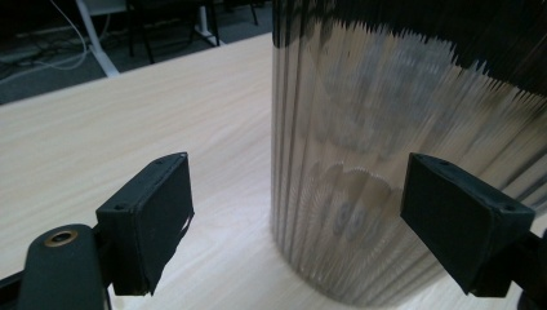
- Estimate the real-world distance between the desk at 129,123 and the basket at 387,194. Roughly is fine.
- Looks like 365 mm.
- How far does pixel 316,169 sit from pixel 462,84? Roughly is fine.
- I get 81 mm.
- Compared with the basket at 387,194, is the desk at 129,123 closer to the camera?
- Nope.
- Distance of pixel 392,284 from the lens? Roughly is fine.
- Maybe 194 mm.
